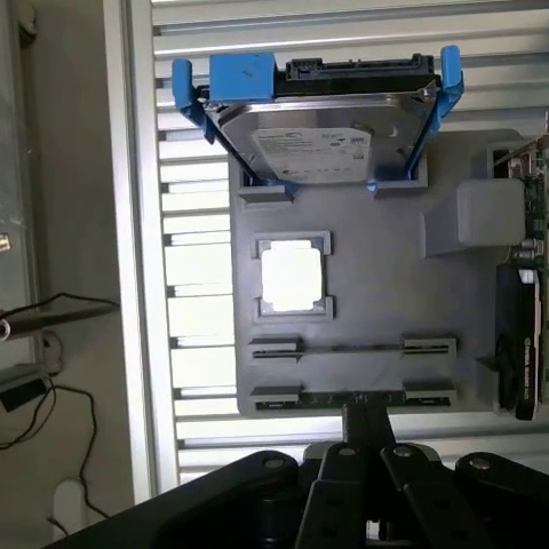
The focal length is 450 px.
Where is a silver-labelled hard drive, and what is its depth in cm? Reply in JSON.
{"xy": [321, 130], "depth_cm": 21.5}
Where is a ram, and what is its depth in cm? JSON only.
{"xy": [329, 396], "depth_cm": 33.1}
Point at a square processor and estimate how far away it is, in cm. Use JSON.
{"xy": [292, 278], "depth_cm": 32.1}
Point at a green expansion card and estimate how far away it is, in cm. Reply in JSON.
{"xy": [525, 332], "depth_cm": 25.8}
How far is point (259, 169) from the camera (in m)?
0.28
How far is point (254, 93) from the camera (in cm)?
17.9
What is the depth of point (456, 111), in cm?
33.6
